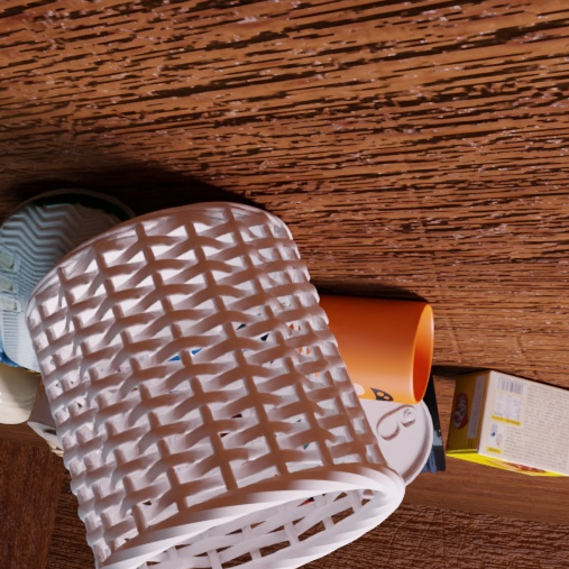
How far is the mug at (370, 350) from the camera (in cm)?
80.6
